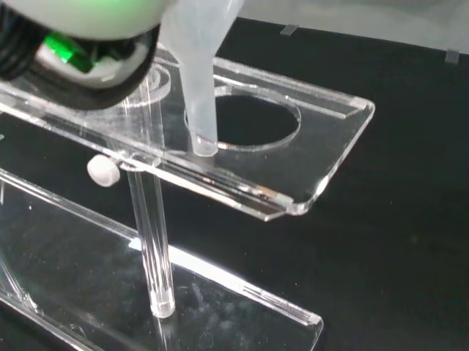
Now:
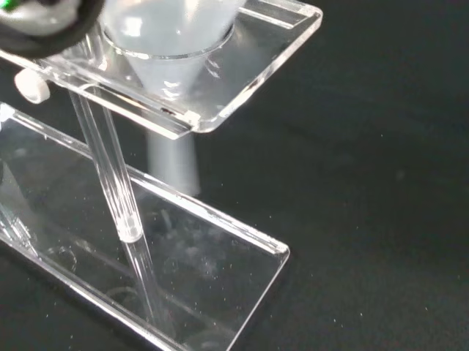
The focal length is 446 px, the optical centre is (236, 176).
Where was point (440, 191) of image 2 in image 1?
[458, 258]
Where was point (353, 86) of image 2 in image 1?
[361, 158]
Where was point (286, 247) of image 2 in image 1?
[319, 318]
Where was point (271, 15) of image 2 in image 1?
[329, 107]
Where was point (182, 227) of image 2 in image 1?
[214, 300]
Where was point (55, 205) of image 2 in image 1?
[84, 280]
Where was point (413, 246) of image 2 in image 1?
[441, 314]
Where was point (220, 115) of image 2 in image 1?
[313, 198]
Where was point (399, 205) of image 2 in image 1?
[422, 273]
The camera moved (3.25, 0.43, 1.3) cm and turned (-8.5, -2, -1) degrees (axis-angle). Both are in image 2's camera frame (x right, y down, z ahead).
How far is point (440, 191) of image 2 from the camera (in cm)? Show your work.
Same point in image 1: (458, 258)
Lens distortion: small
Without the rotation = (458, 258) rotated by (8.5, 2, 1) degrees = (473, 196)
Disparity in x = 473 − 440 = 33 px
Pixels from centre = 473 − 236 = 237 px
Depth = (focal length × move right − pixels from centre × move ahead) ÷ disparity = (446 × 3.25 − 237 × 1.3) ÷ 33 = (1449.5 − 308.1) ÷ 33 = 1141.4 ÷ 33 = 34.6 cm
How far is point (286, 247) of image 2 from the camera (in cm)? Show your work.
Same point in image 1: (319, 318)
Lens distortion: small
Without the rotation = (319, 318) rotated by (8.5, 2, 1) degrees = (330, 250)
Disparity in x = 330 − 286 = 44 px
Pixels from centre = 330 − 236 = 94 px
Depth = (focal length × move right − pixels from centre × move ahead) ÷ disparity = (446 × 3.25 − 94 × 1.3) ÷ 44 = (1449.5 − 122.2) ÷ 44 = 1327.3 ÷ 44 = 30.2 cm
